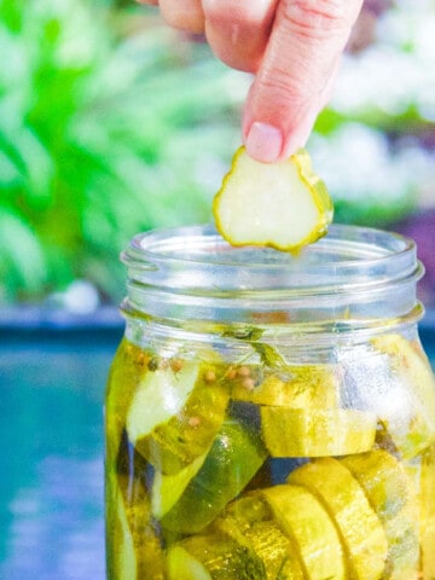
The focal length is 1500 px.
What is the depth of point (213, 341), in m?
0.419
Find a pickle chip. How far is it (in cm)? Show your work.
Position in the image: (272, 203)
Edge pixels: (214, 201), (331, 206)
Size in the image = √((331 - 214)² + (206 - 201)²) = 117 px
Physical size ≈ 3.2 cm
Distance from the camera = focal length · physical size / size in the image = 1500 · 3.2 / 117 = 41.0 cm
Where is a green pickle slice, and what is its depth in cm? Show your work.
Position in the image: (218, 479)
Edge pixels: (177, 532), (254, 430)
Size in the image = √((254 - 177)² + (532 - 430)²) = 128 px
Physical size ≈ 3.4 cm
Distance from the camera = focal length · physical size / size in the image = 1500 · 3.4 / 128 = 39.8 cm
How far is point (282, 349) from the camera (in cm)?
41.6
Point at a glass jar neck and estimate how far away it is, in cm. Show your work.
Position in the image: (274, 283)
Edge pixels: (129, 280), (415, 285)
Size in the image = √((415 - 129)² + (285 - 280)²) = 286 px
Physical size ≈ 8.1 cm
Distance from the camera = focal length · physical size / size in the image = 1500 · 8.1 / 286 = 42.5 cm
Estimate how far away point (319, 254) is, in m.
0.488
